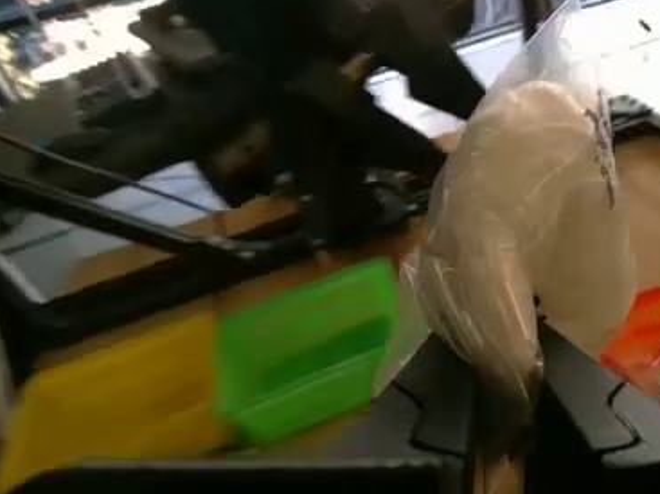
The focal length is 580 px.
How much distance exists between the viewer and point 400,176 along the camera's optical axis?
68.8 centimetres

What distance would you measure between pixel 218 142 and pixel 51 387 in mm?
343

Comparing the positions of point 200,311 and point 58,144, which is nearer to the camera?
point 200,311

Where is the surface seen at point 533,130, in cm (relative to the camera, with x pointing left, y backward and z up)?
(-3.2, -8.9, 1.9)

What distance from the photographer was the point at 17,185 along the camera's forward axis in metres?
0.570

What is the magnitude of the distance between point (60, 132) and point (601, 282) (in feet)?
3.342

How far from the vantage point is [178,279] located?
0.663 meters

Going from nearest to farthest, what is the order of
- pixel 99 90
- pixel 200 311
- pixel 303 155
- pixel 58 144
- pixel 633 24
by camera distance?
pixel 303 155 < pixel 200 311 < pixel 58 144 < pixel 99 90 < pixel 633 24

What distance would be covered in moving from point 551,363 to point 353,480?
51mm

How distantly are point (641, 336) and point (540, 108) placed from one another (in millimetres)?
346

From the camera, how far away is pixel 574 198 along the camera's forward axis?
0.091 meters

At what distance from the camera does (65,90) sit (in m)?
1.204

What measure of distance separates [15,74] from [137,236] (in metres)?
3.138

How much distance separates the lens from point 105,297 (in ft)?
2.226

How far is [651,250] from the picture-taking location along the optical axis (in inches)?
19.06

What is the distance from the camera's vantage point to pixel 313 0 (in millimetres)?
278

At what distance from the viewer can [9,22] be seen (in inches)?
123.68

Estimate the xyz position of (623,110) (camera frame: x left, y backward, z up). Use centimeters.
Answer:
(-36.1, -66.3, 17.0)

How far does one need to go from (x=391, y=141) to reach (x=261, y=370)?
29.8 cm

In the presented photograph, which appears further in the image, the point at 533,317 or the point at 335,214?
the point at 335,214

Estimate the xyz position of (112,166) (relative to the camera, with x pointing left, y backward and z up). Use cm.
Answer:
(30.7, -90.4, 11.8)

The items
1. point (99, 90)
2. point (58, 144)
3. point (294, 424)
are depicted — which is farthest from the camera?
point (99, 90)

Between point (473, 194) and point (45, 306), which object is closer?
point (473, 194)
